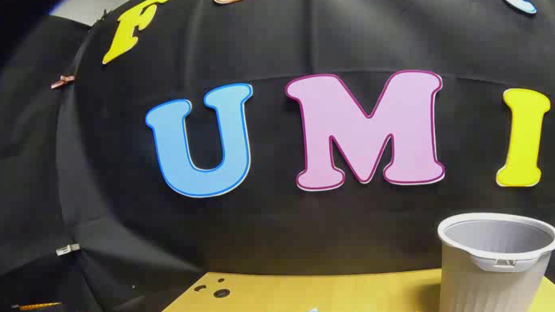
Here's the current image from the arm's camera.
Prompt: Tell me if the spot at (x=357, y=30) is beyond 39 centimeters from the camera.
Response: Yep

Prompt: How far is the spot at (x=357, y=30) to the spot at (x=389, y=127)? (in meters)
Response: 0.302 meters

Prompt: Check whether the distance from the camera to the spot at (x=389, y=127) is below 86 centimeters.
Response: Yep

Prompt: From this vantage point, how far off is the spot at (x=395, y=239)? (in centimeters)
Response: 59.0 centimeters

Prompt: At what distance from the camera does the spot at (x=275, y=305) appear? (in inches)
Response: 21.0 inches

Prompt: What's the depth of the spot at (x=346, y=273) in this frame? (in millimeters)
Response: 634 millimeters

